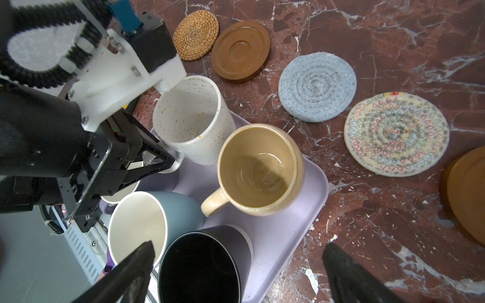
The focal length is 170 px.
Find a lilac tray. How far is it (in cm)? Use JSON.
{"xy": [276, 232], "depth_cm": 24.2}
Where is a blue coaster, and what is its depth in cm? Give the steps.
Location: (317, 86)
Opposite edges: (310, 54), (324, 120)
Size in pixels = sqrt((324 - 310)^2 + (120 - 54)^2) = 67 px
Physical size ≈ 10.4 cm
Depth = focal length * physical size / size in pixels = 170 * 10.4 / 67 = 26.4 cm
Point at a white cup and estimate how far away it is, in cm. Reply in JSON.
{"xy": [194, 125], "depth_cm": 27.7}
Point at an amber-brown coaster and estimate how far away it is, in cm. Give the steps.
Location: (241, 45)
Opposite edges: (226, 79), (257, 22)
Size in pixels = sqrt((257 - 226)^2 + (79 - 22)^2) = 65 px
Physical size ≈ 11.1 cm
Depth = focal length * physical size / size in pixels = 170 * 11.1 / 65 = 29.0 cm
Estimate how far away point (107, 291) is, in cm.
6.2
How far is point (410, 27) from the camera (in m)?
0.238
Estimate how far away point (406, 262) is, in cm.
19.8
